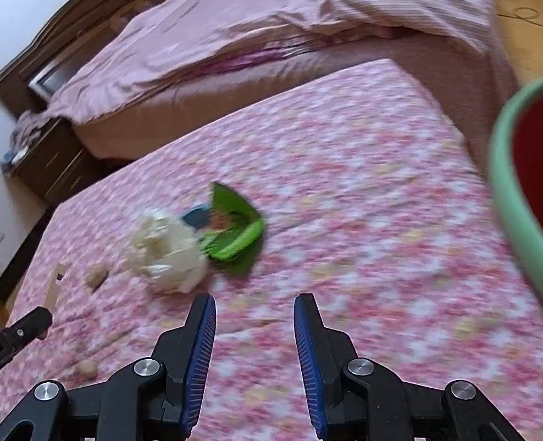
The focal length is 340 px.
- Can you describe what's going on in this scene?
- A gripper with black fingers is held over a pink and white patterned cloth that looks like a bedspread. A crumpled whitish ball and a folded green scrap lie close together on it, with a few small bits scattered to the left. Part of a green, rounded object shows at the right edge.
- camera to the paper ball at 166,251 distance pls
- 9.5 in
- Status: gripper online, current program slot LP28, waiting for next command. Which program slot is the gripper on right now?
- The gripper is on program slot LP28.
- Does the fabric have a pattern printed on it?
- Yes, it has a mottled floral-looking pattern.
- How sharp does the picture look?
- It's a bit soft, with the cloth's pattern looking smeared rather than crisp.
